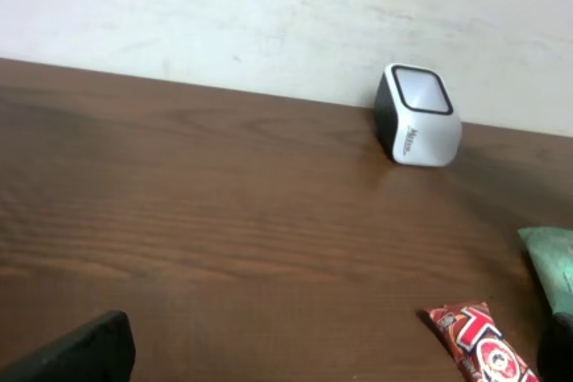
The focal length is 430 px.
Suppose you drive the end effector forward by 20 cm. Would you still come up short of the white barcode scanner? Reply YES or NO.
Answer:
YES.
